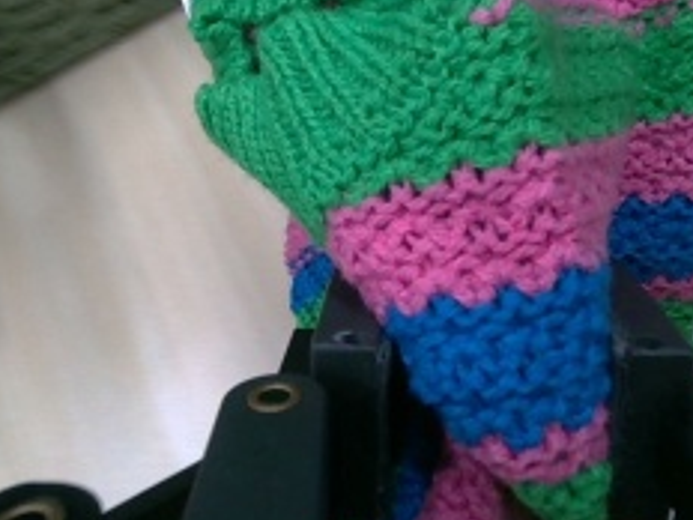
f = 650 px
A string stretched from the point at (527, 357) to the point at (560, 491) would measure 1.6 centimeters.
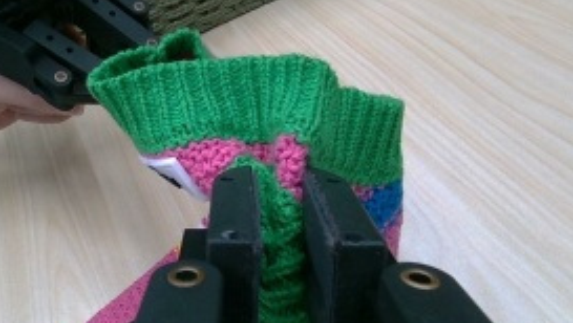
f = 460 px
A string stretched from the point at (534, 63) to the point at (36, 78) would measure 29.6 centimeters.
